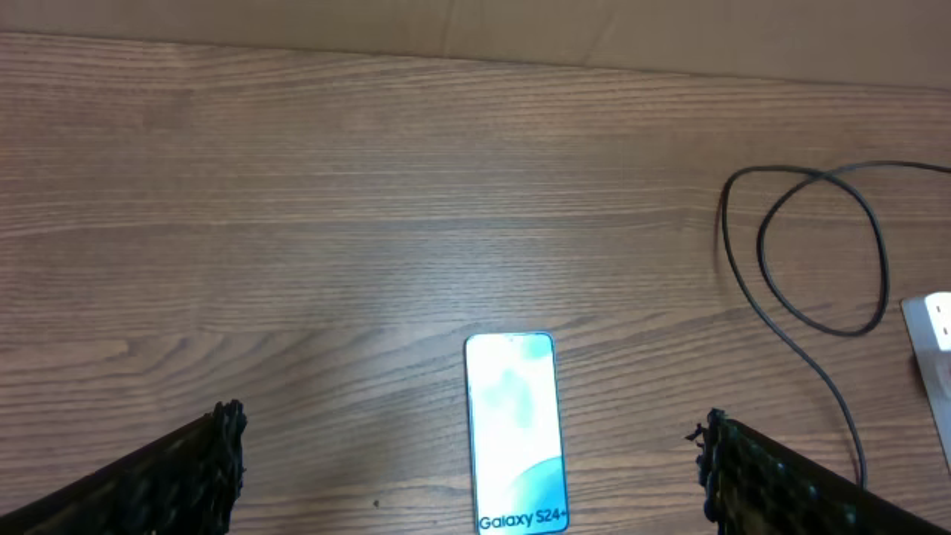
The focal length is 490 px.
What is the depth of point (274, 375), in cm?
36.9
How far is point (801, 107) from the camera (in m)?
0.535
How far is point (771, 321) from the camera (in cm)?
45.5
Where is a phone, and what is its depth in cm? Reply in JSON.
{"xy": [520, 488], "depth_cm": 37.8}
